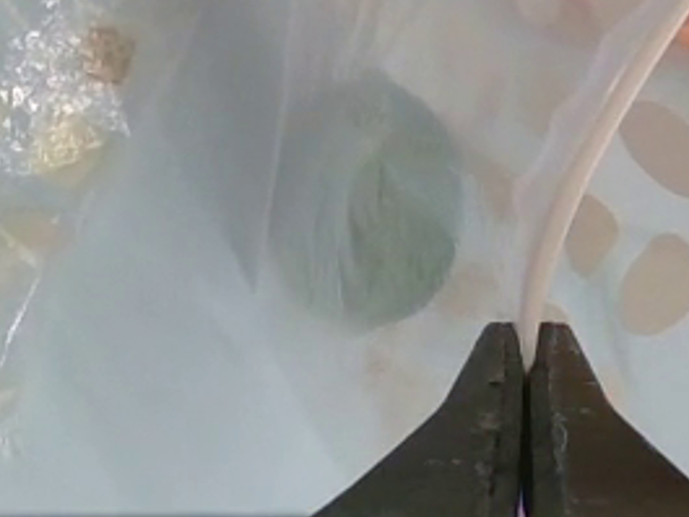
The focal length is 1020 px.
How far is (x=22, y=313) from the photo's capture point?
0.436 m

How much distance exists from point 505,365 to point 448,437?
26mm

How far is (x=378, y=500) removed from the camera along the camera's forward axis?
86mm

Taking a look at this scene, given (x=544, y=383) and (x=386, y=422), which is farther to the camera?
(x=386, y=422)

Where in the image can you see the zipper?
[596,138]

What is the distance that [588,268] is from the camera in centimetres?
45.0

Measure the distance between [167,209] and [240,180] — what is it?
1.23 inches

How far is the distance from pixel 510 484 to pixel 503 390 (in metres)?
0.023

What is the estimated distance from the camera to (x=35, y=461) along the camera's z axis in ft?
1.457

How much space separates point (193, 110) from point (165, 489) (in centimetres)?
15.8

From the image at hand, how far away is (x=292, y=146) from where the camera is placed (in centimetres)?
43.9

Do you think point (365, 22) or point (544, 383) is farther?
point (365, 22)

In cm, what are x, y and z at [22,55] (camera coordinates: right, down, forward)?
(-12.5, -8.1, 42.7)

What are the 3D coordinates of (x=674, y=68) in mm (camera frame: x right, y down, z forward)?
(149, -87, 443)

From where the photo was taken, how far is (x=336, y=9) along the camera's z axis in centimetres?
43.2

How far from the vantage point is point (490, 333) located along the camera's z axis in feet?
0.459

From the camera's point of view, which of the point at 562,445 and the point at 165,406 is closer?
the point at 562,445

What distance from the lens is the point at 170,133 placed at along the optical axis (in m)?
0.437
